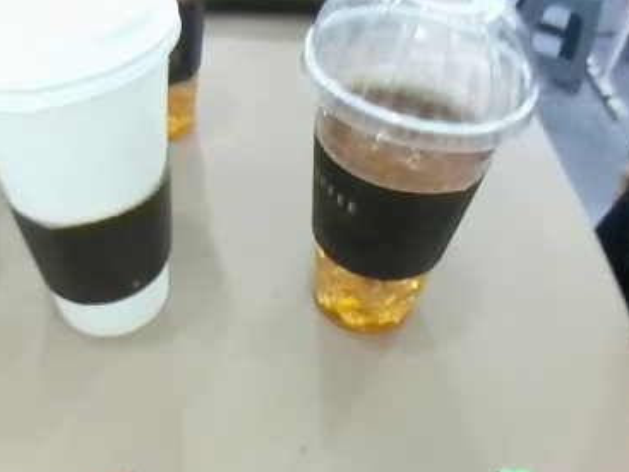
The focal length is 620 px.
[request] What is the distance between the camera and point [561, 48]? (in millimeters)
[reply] 2252mm
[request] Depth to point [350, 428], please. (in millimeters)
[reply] 282mm
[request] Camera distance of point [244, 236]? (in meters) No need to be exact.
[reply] 0.36m
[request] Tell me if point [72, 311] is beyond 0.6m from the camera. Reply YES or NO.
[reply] NO
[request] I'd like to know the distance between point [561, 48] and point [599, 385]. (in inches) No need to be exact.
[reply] 89in
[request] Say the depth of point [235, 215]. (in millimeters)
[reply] 370mm
